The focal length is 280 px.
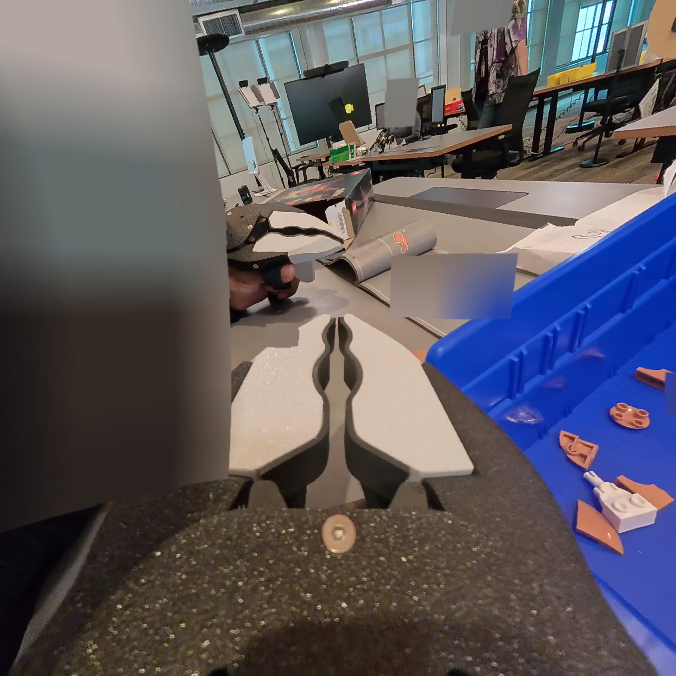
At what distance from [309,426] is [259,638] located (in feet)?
0.128

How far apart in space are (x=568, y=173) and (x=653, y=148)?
97.5 centimetres

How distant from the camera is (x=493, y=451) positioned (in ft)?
0.223

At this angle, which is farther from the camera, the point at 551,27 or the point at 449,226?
the point at 551,27

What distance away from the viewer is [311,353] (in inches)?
3.92

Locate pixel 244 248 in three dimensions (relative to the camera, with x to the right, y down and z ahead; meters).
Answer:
(-0.100, -0.095, 0.301)

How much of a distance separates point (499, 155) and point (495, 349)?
10.291 feet

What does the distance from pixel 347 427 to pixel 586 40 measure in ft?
25.657

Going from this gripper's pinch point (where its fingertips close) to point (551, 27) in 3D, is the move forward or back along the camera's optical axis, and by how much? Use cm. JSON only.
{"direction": "forward", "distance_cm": 470.4}

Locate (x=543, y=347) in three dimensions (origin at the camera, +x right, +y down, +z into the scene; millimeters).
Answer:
(98, 5, 135)

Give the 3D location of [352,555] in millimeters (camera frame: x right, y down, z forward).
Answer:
(2, 36, 47)

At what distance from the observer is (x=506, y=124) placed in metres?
2.546

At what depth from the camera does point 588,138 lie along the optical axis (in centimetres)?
354.2

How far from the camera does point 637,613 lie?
0.078m

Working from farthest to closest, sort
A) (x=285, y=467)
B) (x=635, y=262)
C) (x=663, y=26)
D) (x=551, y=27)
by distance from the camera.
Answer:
(x=551, y=27) → (x=663, y=26) → (x=635, y=262) → (x=285, y=467)

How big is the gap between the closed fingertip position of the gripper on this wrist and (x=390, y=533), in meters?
0.104

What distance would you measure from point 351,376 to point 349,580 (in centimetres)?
6.4

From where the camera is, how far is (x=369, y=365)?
0.308ft

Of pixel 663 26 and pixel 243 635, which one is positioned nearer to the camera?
pixel 243 635

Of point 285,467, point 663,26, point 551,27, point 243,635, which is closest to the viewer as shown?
point 243,635

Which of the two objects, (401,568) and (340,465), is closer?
(401,568)

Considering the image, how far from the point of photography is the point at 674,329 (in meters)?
0.203

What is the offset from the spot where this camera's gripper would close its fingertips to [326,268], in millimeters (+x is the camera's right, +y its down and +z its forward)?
(-18, -104, 318)

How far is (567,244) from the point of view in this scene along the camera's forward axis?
27.8cm

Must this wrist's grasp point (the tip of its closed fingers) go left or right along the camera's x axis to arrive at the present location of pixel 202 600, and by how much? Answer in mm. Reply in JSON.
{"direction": "left", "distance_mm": 20}

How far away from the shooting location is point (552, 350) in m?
0.138

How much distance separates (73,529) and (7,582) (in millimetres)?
36
